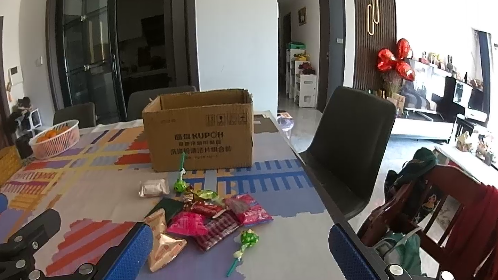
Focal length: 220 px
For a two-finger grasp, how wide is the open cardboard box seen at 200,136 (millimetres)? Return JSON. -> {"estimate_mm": 228}
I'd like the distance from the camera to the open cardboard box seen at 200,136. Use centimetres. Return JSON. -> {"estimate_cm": 43.5}
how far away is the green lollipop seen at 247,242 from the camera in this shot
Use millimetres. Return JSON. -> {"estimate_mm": 281}
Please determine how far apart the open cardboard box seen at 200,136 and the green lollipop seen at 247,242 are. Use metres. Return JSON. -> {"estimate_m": 0.242}
